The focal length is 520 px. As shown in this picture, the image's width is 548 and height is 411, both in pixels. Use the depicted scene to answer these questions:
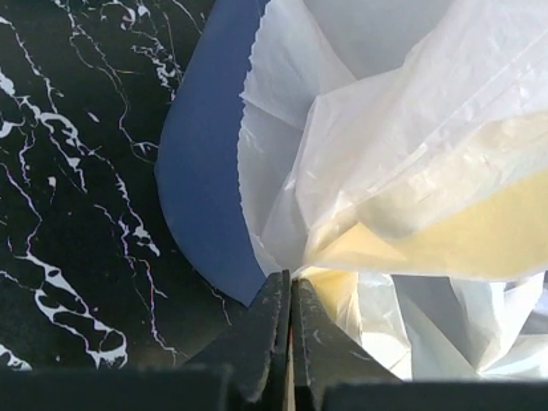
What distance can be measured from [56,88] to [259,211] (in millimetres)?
304

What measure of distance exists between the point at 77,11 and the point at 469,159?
0.384m

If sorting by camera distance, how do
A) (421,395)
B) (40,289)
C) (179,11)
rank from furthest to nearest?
(179,11) → (40,289) → (421,395)

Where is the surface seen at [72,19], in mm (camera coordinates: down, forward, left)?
(-146, 414, 157)

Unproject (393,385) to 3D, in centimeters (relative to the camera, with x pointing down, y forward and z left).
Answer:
(1.2, 3.4, -0.8)

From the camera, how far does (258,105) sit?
0.502 ft

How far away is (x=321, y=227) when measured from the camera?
0.134m

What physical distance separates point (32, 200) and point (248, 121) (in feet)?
0.877

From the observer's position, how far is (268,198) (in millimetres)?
150

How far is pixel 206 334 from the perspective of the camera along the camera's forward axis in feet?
1.288

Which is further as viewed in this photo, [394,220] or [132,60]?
[132,60]

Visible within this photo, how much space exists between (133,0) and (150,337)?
0.906ft

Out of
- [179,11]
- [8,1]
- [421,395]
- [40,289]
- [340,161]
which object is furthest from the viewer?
[179,11]

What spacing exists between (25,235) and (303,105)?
0.922 feet

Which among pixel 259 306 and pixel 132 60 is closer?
pixel 259 306

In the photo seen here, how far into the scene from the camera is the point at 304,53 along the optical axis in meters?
0.144

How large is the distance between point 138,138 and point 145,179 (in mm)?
34

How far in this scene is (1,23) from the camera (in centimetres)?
39.1

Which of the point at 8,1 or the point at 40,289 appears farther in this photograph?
the point at 8,1

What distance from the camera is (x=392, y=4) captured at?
147mm

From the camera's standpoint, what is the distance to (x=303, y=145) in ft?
0.469

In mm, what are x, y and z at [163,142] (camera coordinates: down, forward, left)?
(-42, 352, 73)

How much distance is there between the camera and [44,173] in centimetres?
37.5
